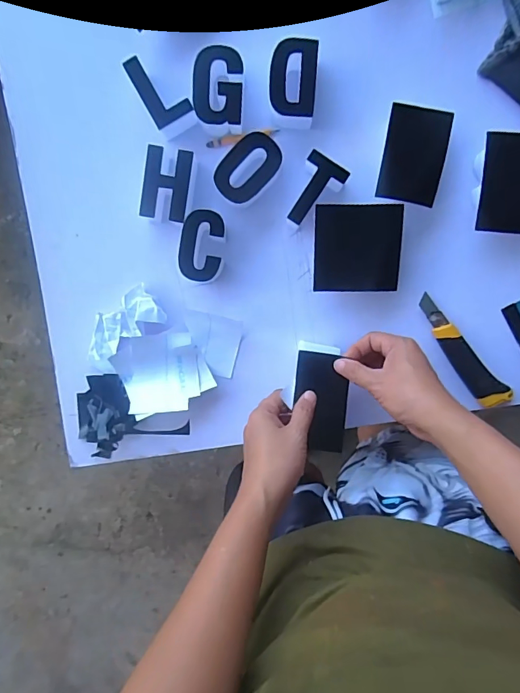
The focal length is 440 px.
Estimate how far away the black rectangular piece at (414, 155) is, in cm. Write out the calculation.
Edges: (423, 107), (405, 203)
Real size across the view: about 11.3 cm
Size in the image = sqrt((423 - 405)^2 + (203 - 107)^2) = 98 px
Depth = focal length * real size / size in the image = 440 * 11.3 / 98 = 50.7 cm
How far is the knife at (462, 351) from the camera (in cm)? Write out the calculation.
Edges: (419, 301), (508, 403)
Real size across the view: about 17.3 cm
Size in the image = sqrt((508 - 419)^2 + (403 - 301)^2) = 135 px
Depth = focal length * real size / size in the image = 440 * 17.3 / 135 = 56.4 cm
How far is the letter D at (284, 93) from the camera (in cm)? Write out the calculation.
Edges: (296, 37), (290, 121)
Real size across the view: about 9.9 cm
Size in the image = sqrt((296 - 290)^2 + (121 - 37)^2) = 84 px
Depth = focal length * real size / size in the image = 440 * 9.9 / 84 = 51.9 cm
